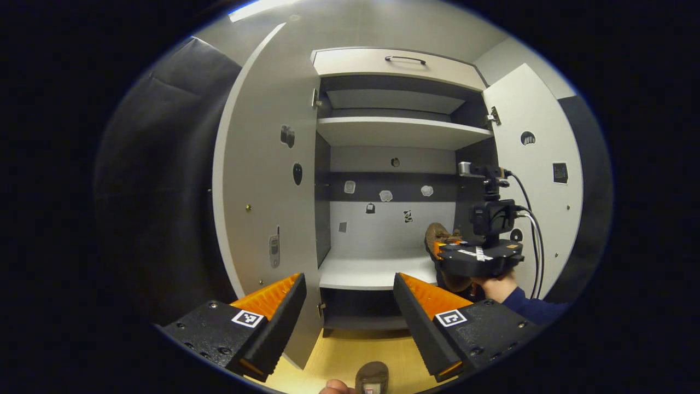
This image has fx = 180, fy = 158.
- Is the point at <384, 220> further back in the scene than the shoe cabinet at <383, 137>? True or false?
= true
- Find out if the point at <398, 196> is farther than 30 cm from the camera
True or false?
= true
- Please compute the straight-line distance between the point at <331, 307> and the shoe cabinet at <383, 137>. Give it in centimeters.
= 62.2
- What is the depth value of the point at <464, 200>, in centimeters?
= 53.2
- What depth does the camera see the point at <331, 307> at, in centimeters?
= 47.0
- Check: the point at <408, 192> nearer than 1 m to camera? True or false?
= true
